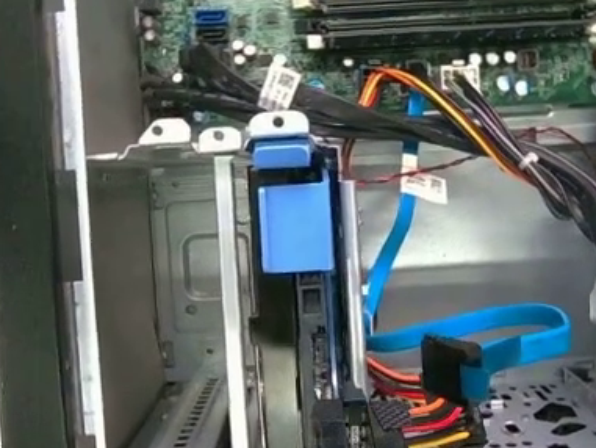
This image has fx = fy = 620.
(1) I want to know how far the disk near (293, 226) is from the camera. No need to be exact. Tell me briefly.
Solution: Maybe 7 inches.
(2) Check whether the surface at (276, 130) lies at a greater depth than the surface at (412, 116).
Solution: No.
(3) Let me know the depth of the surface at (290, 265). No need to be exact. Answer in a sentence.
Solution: The camera is 7 inches from the surface at (290, 265).
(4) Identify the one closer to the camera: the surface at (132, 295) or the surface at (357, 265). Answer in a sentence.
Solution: It's the surface at (357, 265).
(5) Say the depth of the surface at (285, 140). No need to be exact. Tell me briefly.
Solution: 7 inches, roughly.
